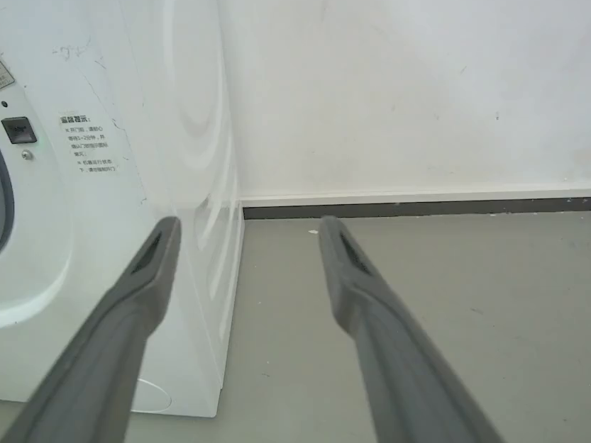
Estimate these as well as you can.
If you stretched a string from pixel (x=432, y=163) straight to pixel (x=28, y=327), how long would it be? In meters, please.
0.827
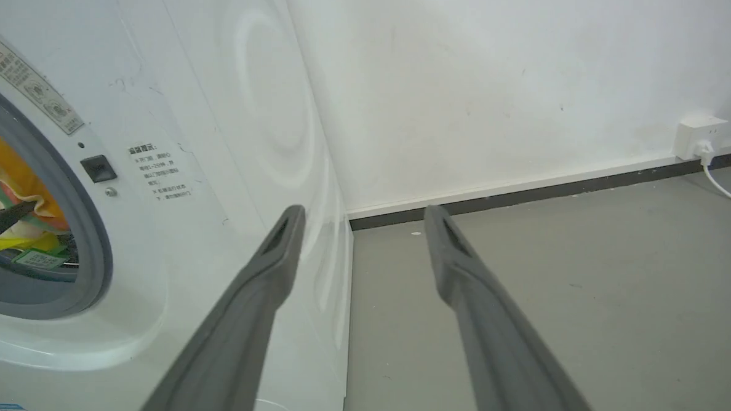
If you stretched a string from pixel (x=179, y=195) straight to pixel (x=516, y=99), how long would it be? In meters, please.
0.721
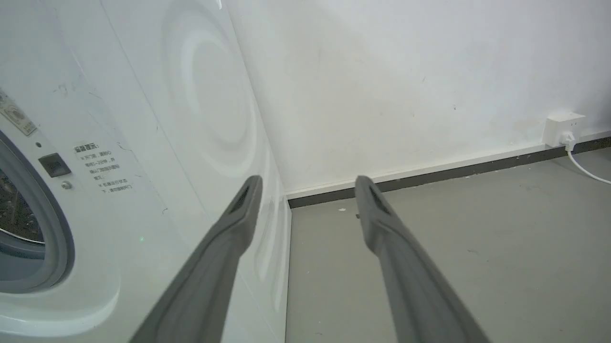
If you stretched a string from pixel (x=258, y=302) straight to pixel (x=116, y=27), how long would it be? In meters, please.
0.397
